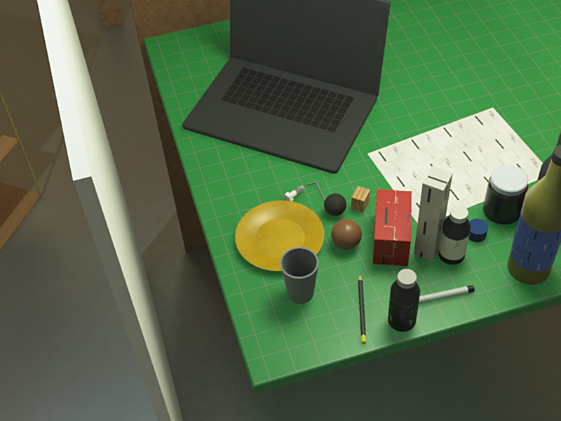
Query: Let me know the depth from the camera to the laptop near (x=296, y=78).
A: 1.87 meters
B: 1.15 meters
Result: A
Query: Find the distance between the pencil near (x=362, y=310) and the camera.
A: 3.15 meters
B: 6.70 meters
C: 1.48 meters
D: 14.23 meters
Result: C
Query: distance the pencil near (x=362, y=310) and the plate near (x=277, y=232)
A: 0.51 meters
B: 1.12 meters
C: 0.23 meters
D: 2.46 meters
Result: C
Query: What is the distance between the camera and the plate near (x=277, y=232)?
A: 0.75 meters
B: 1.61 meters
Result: B
